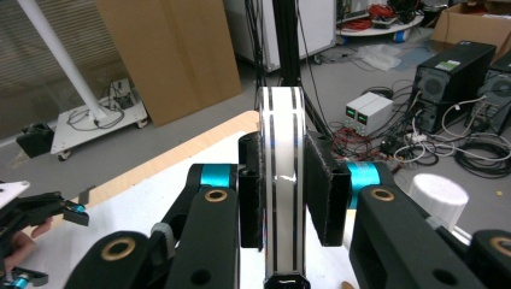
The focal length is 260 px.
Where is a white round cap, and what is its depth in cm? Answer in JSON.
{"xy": [439, 194], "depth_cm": 9.5}
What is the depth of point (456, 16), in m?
2.13
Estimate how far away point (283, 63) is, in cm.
135.0
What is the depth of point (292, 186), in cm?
9.0
